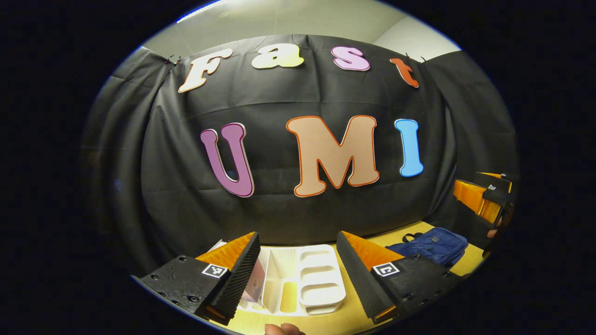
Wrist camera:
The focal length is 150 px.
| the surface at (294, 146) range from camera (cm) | 52.2 |
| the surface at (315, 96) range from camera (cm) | 49.0 |
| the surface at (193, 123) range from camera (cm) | 53.0 |
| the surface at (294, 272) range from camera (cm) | 41.9 |
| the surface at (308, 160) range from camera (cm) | 52.1 |
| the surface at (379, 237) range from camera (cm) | 59.3 |
